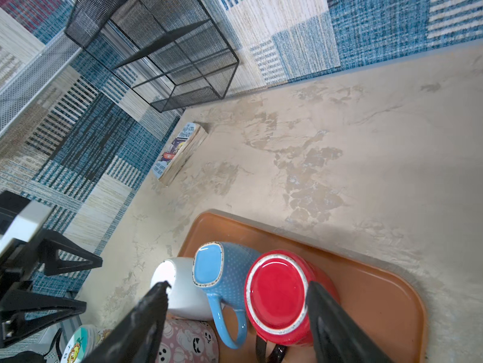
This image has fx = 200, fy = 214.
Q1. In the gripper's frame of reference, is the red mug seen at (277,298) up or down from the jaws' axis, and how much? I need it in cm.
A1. down: 10.8 cm

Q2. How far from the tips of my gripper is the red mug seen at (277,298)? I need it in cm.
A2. 13.7 cm

